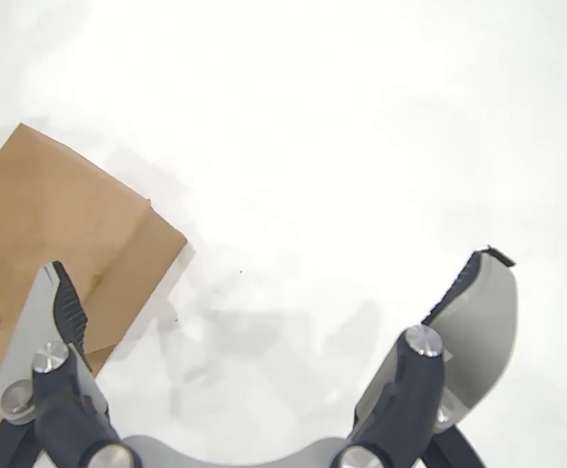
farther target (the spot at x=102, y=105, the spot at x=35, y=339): the spot at x=102, y=105
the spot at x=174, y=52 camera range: 25.1 cm
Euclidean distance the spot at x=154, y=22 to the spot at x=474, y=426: 36.6 cm
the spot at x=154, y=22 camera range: 25.5 cm
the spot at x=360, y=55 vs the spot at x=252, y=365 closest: the spot at x=252, y=365
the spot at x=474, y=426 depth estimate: 21.0 cm
